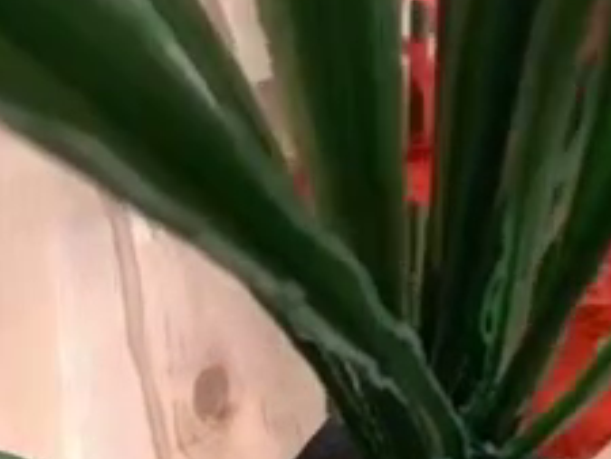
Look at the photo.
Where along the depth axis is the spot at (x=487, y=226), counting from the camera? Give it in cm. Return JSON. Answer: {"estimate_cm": 7.4}
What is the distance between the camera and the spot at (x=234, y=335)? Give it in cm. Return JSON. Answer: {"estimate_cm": 41.1}
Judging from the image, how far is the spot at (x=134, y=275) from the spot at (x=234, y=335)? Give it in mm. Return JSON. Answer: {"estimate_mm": 72}
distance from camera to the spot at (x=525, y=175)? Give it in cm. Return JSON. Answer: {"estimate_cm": 7.2}
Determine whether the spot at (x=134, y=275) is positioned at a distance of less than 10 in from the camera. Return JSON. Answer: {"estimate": false}
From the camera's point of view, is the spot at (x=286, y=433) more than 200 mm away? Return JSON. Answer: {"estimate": true}
